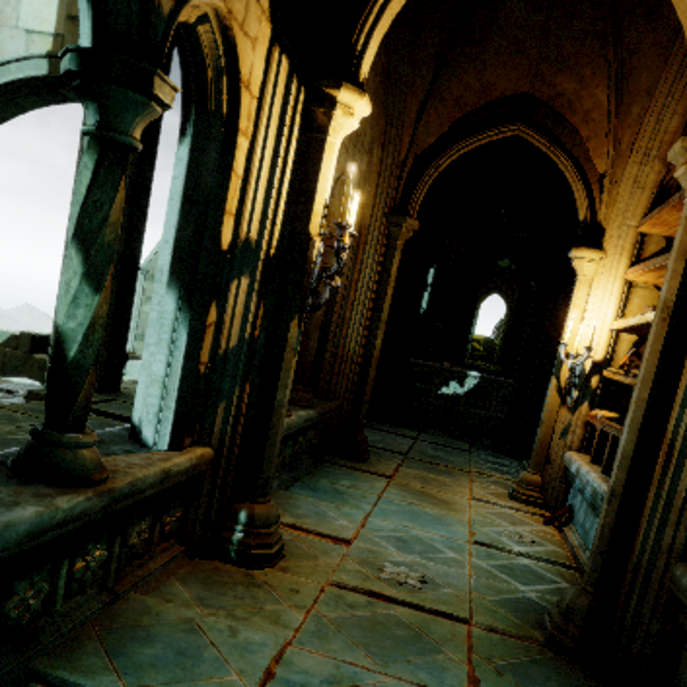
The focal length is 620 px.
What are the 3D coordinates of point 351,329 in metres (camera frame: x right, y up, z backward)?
(0.10, 0.13, -8.06)

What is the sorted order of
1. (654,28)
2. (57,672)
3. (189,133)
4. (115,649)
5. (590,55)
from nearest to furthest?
(57,672)
(115,649)
(189,133)
(654,28)
(590,55)

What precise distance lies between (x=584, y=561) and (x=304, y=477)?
3022 millimetres

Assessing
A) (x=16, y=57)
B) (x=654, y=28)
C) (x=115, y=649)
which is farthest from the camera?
(x=16, y=57)

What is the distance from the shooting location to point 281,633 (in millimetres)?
3348

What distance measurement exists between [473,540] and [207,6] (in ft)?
15.4

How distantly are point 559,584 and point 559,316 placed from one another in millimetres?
7109

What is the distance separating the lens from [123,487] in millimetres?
2988

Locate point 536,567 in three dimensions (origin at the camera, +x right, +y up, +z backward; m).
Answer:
(1.74, -2.04, -5.41)

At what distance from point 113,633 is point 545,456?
6.06 m

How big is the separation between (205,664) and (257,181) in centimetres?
279

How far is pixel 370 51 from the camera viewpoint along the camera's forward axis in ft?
14.0

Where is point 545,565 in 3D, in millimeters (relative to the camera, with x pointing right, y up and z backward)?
(1860, -2059, -5522)

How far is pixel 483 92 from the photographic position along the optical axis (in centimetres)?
801

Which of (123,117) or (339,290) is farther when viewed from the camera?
(339,290)

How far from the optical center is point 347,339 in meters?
8.03

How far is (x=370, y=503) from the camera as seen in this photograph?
6.41 meters

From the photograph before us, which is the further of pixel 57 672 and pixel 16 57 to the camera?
pixel 16 57

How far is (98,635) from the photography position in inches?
114

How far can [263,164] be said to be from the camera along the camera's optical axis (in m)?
4.02

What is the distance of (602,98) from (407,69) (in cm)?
228

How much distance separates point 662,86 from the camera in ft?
22.0

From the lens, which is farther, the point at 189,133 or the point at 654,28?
the point at 654,28
